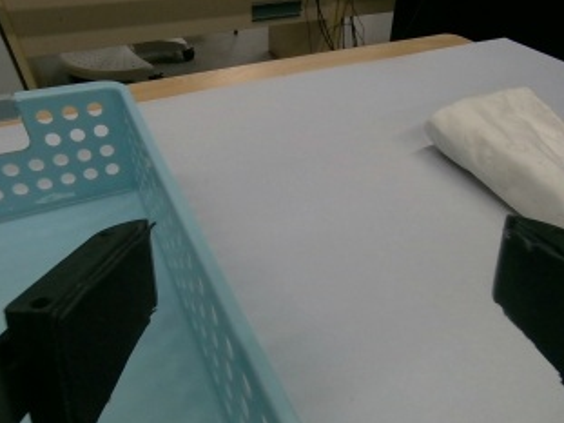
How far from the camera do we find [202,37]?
7.426 ft

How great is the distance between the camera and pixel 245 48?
2168mm

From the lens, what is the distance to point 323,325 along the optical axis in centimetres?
22.4

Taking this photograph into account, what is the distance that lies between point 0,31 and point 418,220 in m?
1.341

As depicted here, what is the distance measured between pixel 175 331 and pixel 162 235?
55 mm

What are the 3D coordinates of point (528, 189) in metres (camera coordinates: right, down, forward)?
(0.182, -0.016, 0.288)

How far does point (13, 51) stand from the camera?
116.8 centimetres

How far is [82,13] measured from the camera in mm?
1213

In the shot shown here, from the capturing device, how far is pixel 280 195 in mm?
309

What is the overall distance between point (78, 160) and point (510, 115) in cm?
35.9

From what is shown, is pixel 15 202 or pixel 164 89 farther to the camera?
pixel 164 89

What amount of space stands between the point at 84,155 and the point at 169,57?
191.9 cm

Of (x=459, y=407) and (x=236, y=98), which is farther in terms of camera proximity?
(x=236, y=98)

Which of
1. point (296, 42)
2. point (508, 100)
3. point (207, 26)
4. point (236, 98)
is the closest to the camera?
point (508, 100)

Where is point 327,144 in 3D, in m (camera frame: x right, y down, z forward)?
(0.042, -0.062, 0.367)

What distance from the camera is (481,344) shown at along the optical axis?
21.9 cm

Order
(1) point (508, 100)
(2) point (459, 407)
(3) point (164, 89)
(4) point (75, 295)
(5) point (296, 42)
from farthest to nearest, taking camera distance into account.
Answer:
(5) point (296, 42), (3) point (164, 89), (1) point (508, 100), (2) point (459, 407), (4) point (75, 295)

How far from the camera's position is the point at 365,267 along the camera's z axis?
258mm

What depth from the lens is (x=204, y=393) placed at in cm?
19.1

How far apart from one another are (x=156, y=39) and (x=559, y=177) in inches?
54.58

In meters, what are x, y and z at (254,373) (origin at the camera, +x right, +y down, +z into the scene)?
(-0.008, 0.048, 0.118)

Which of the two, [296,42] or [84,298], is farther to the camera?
[296,42]

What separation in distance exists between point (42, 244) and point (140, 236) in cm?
21.6
